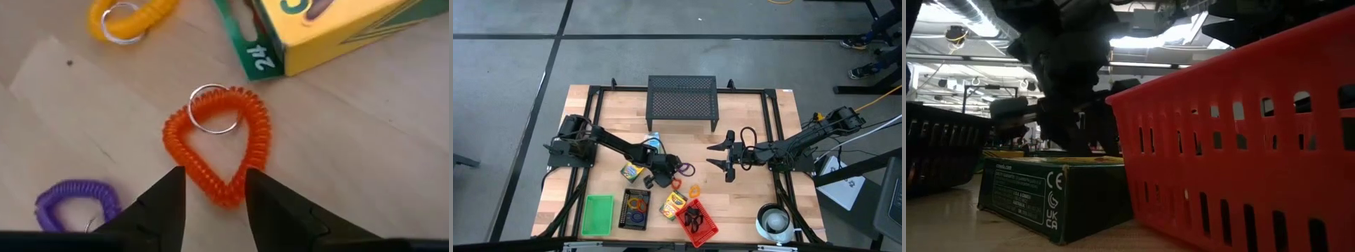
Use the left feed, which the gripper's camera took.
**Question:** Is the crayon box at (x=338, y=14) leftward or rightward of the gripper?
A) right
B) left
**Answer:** A

